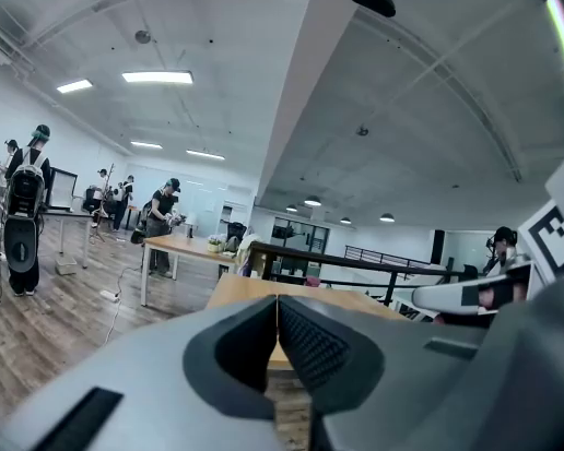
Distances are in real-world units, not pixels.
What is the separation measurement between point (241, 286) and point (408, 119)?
11.496 feet

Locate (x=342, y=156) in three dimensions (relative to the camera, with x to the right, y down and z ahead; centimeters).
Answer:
(158.3, -175.8, 390.1)

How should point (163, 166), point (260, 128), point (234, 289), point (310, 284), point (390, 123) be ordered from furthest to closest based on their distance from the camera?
point (163, 166)
point (260, 128)
point (390, 123)
point (310, 284)
point (234, 289)

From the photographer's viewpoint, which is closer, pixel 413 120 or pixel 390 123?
pixel 413 120

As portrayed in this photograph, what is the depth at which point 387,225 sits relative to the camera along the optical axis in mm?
6029

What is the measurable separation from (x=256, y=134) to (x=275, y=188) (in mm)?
2241

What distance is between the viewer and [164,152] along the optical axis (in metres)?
4.48

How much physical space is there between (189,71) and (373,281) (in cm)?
769.9

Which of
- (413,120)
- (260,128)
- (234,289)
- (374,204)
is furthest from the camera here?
(374,204)

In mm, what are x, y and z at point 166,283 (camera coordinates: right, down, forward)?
(-1690, 889, 2066)

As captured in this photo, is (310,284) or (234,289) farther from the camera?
(310,284)

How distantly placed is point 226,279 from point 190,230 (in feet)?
4.72

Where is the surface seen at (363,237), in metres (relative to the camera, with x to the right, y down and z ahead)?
(3.423, 0.536, 6.573)

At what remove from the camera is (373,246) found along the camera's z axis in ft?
20.46

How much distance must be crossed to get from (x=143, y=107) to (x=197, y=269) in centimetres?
451.4

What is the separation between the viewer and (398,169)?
3786mm

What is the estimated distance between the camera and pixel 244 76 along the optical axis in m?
2.21

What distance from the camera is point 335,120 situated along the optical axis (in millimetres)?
2719

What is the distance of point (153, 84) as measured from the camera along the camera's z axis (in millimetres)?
2207

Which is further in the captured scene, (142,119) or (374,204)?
(374,204)

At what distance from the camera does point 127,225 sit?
3.94 m

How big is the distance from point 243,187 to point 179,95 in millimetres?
3269

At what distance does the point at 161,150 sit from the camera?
443.8 centimetres
